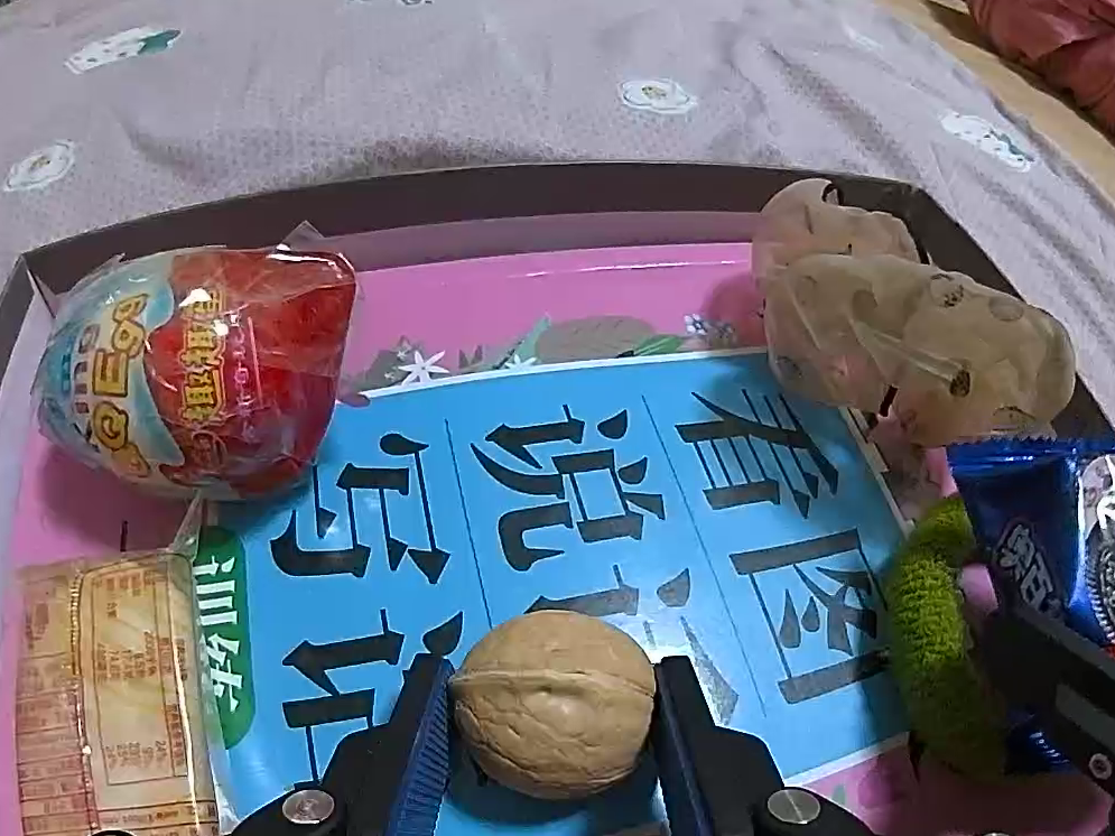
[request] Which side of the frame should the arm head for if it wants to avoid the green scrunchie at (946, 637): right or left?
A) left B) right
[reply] A
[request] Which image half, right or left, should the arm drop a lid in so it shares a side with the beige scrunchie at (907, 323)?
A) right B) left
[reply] A
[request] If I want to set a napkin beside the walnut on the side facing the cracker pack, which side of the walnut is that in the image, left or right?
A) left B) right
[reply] A
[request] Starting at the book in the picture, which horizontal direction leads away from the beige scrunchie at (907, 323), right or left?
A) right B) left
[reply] B
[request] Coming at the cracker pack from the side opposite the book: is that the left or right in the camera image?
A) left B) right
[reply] A
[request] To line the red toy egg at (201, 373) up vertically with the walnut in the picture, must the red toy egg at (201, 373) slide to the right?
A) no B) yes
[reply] B
